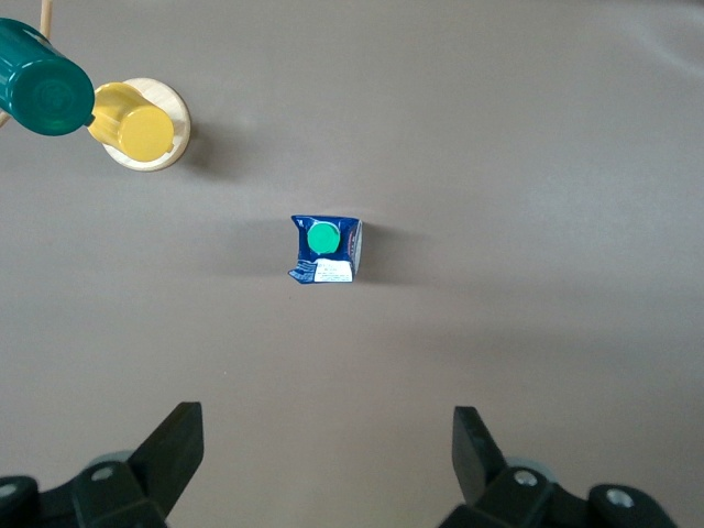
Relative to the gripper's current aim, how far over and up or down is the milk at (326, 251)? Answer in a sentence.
Before approaching the milk at (326, 251), the arm must first move 2.0 cm to the left and 5.6 cm up.

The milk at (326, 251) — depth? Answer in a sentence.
Measured from the camera, the milk at (326, 251) is 43.2 cm away.

